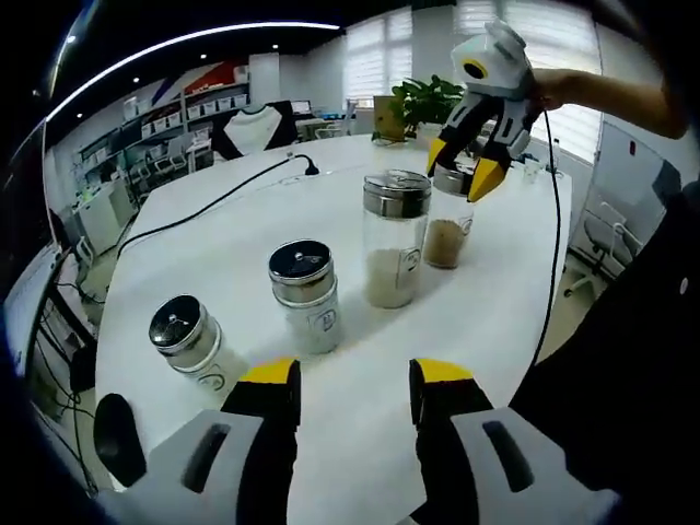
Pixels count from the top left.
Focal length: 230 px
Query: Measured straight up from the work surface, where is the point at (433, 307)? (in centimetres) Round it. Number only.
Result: 0
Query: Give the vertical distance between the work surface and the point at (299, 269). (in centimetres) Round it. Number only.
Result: 9
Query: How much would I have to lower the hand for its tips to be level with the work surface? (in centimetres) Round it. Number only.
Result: 6
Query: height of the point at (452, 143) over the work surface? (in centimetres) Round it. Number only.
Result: 14
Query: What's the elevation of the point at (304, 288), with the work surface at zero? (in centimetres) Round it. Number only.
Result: 8
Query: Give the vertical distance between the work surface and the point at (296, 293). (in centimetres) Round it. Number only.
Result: 8
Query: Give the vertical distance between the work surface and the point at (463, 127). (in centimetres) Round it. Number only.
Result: 17
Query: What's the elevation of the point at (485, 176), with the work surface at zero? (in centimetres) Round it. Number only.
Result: 13
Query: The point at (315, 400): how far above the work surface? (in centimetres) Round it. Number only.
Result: 0
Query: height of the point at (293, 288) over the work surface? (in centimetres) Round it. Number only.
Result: 8
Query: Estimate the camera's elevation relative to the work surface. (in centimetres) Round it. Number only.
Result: 18
